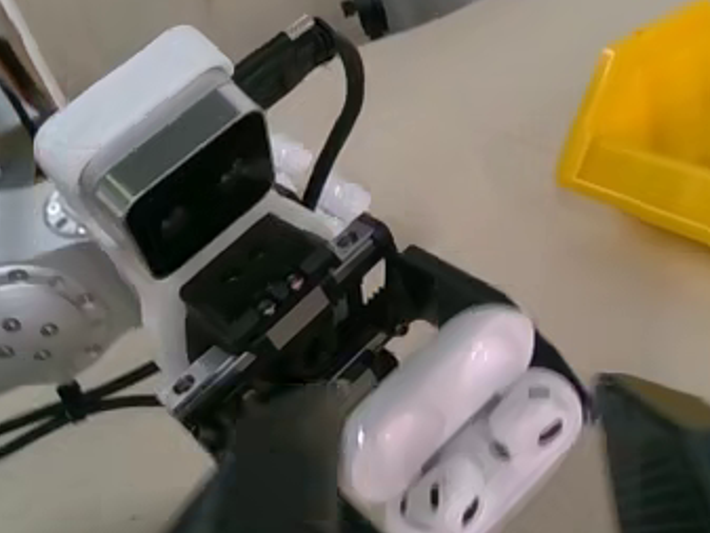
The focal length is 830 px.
[INFO] the spot at pixel <422, 512> depth (from camera): 18 centimeters
[INFO] the spot at pixel <169, 57> depth (from camera): 23 centimeters
[INFO] the spot at pixel <298, 312> depth (from camera): 22 centimeters
[INFO] the spot at pixel <397, 510> depth (from camera): 18 centimeters
[INFO] the spot at pixel <510, 175> depth (from camera): 50 centimeters
[INFO] the spot at pixel <361, 344> depth (from camera): 24 centimeters
[INFO] viewer distance to the spot at pixel <47, 60>: 102 centimeters
[INFO] the spot at pixel <510, 175> to the spot at pixel <298, 312> straight line: 30 centimeters
